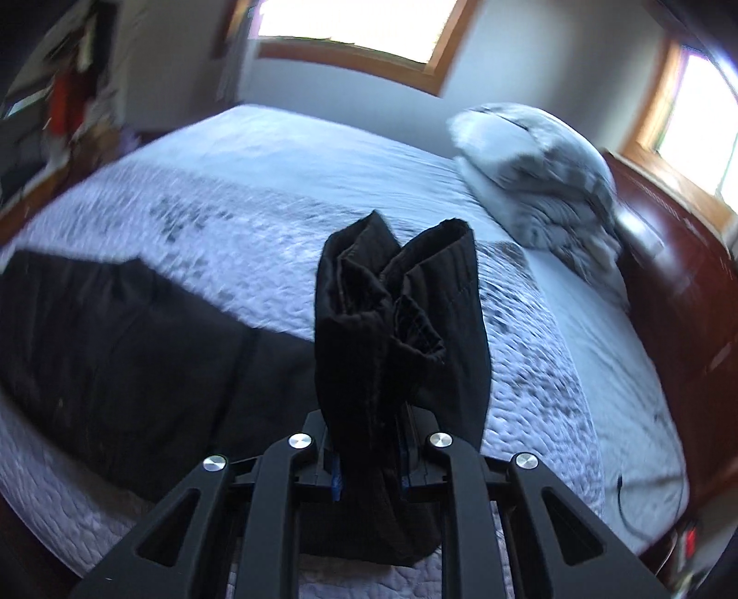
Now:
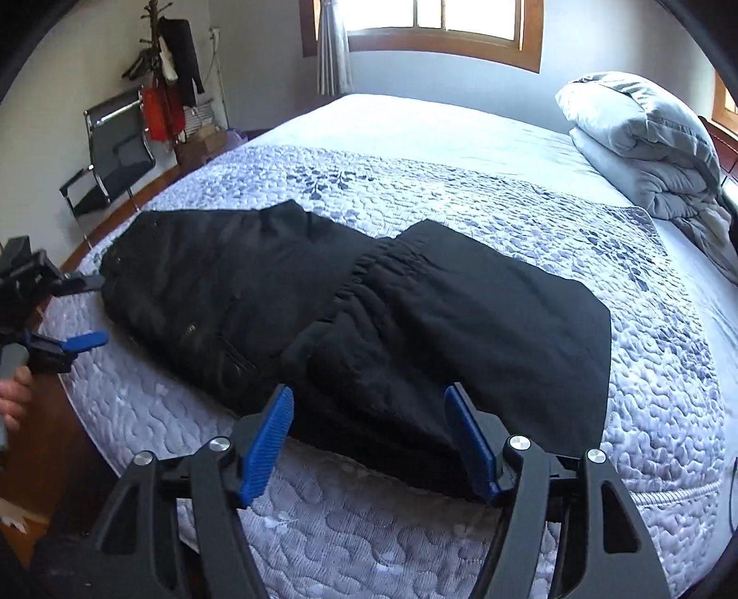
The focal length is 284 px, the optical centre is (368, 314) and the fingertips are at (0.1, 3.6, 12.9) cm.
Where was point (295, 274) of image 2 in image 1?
[138, 346]
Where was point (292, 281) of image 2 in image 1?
[135, 357]
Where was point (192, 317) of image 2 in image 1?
[59, 390]
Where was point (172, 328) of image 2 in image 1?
[46, 401]
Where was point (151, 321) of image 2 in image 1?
[29, 392]
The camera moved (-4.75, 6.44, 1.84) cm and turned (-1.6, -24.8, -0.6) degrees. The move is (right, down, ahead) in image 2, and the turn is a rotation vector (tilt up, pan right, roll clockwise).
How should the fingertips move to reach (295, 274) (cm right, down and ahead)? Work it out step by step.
Same point in image 1: (138, 346)
Lens distortion: too large to triangulate
Depth ≈ 26.7 cm
Right of the camera ≈ -7.1 cm
Down from the camera ≈ -3.9 cm
Offset = (right, down, depth) - fingertips = (-7.1, -3.9, 26.7) - (0.1, 3.6, 12.9) = (-7.2, -7.5, 13.8) cm
Between the fingers? no
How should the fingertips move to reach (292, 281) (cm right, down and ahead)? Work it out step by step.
Same point in image 1: (135, 357)
Lens distortion: too large to triangulate
Depth ≈ 26.2 cm
Right of the camera ≈ -7.2 cm
Down from the camera ≈ -3.1 cm
Offset = (right, down, depth) - fingertips = (-7.2, -3.1, 26.2) - (0.1, 3.6, 12.9) = (-7.3, -6.7, 13.3) cm
Between the fingers? no
